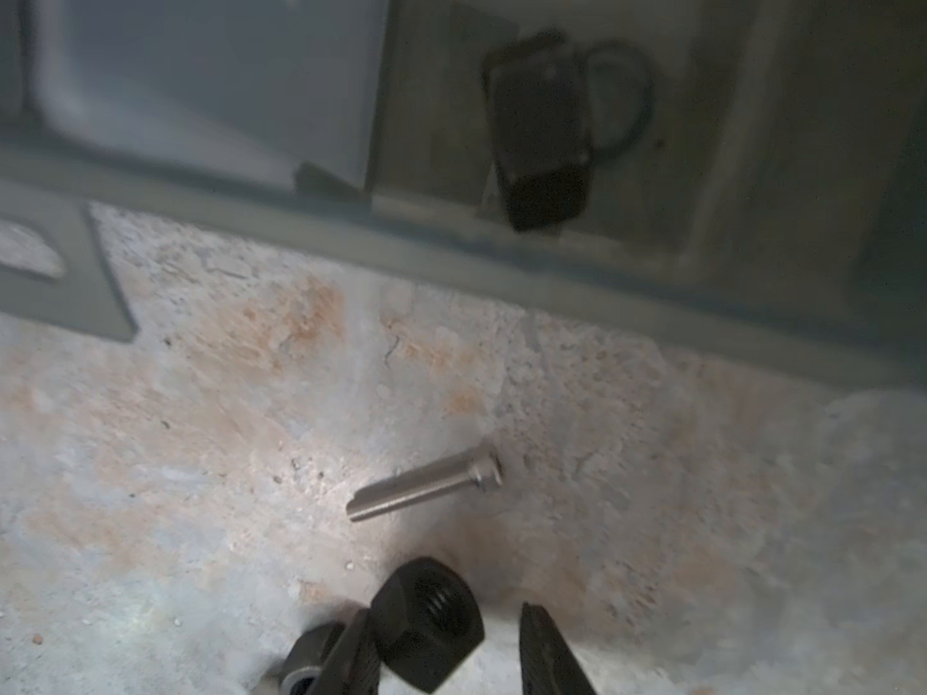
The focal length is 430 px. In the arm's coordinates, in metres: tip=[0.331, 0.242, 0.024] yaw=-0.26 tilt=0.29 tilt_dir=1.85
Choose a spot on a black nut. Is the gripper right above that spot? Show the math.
Black nut: pixel (428, 624)
Going straight down, the gripper lands at: (444, 631)
Offset right in the picture ≈ -0.003 m
Offset up in the picture ≈ 0.007 m
Picture right, in the arm's axes = (cos(yaw), sin(yaw)) = (cos(-0.26), sin(-0.26)) = (0.966, -0.257)
Picture up, in the arm's axes = (-sin(yaw), cos(yaw)) = (0.257, 0.966)
Move = offset right × picture right + offset up × picture up = -0.003 × (0.966, -0.257) + 0.007 × (0.257, 0.966) = (-0.001, 0.008) m
Goal = tip + move = (0.331, 0.242) + (-0.001, 0.008) = (0.330, 0.250) m
Length of the move = √((-0.001)² + 0.008²) = 0.008 m
Lined up (within 0.02 m)? 0.008 < 0.02, so yes
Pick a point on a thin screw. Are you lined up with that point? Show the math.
Thin screw: pixel (425, 480)
Going straight down, the gripper lands at: (444, 631)
Offset right in the picture ≈ -0.005 m
Offset up in the picture ≈ 0.030 m
Picture right, in the arm's axes = (cos(yaw), sin(yaw)) = (cos(-0.26), sin(-0.26)) = (0.966, -0.257)
Picture up, in the arm's axes = (-sin(yaw), cos(yaw)) = (0.257, 0.966)
Move = offset right × picture right + offset up × picture up = -0.005 × (0.966, -0.257) + 0.030 × (0.257, 0.966) = (0.003, 0.030) m
Goal = tip + move = (0.331, 0.242) + (0.003, 0.030) = (0.334, 0.272) m
Length of the move = √(0.003² + 0.030²) = 0.030 m
Lined up (within 0.02 m)? 0.030 ≥ 0.02, so no
